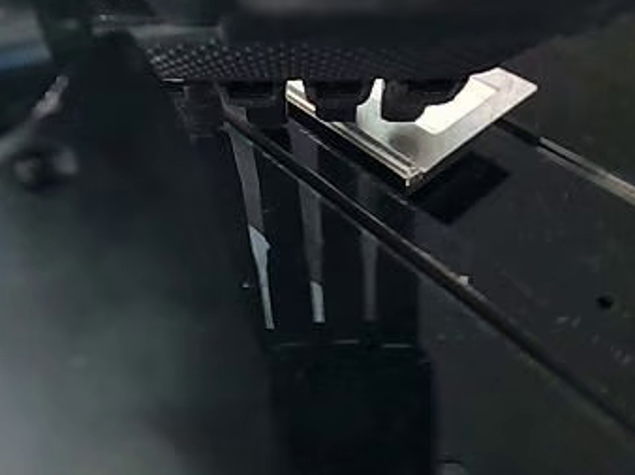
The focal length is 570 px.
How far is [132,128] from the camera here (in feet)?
0.17

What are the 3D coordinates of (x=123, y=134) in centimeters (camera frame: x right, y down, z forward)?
(-1.8, -0.9, 5.1)

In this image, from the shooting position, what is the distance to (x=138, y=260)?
0.171 ft

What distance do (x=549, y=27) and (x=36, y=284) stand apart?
0.169ft

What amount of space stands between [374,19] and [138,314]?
0.04 metres

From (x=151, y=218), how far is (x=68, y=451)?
25 mm

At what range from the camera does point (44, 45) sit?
0.05m

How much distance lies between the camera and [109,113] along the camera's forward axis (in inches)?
1.98

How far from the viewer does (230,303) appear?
0.06 m

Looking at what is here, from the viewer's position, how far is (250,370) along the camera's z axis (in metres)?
0.06

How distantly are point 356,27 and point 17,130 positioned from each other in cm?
3.1

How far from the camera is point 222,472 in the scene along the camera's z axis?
6.2 cm

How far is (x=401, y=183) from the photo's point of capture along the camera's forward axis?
182 mm

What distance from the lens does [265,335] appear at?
0.14 meters

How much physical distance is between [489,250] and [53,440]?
0.13 metres

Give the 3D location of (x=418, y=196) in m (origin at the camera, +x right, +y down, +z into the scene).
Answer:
(0.031, -0.013, 0.178)

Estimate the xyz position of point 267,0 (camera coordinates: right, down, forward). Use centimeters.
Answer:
(-0.4, -2.1, 5.0)
